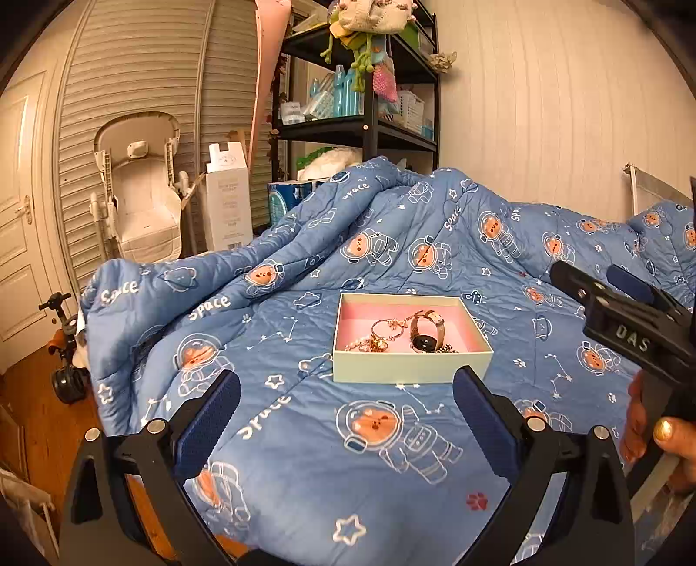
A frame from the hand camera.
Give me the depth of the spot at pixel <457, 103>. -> 45.3 in.
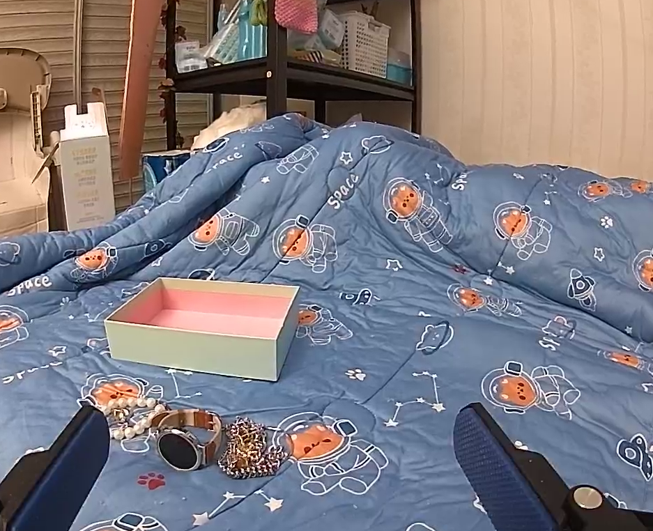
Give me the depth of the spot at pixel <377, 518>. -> 10.3 in.
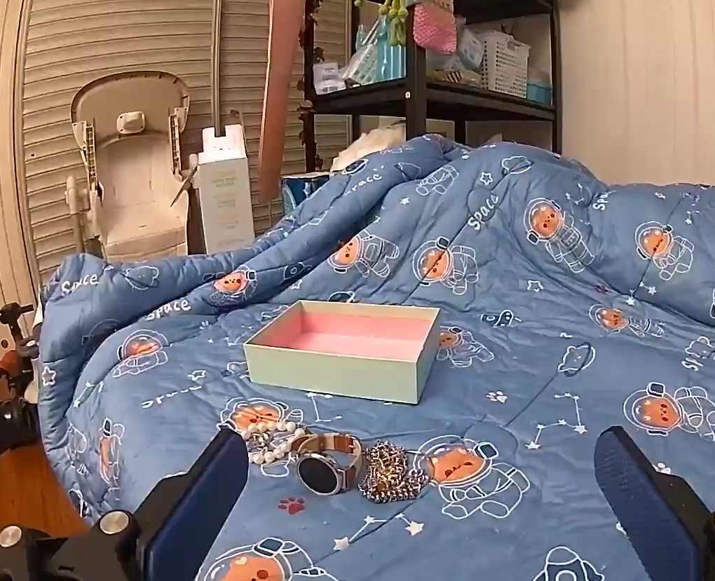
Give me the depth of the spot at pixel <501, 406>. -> 16.2 in.
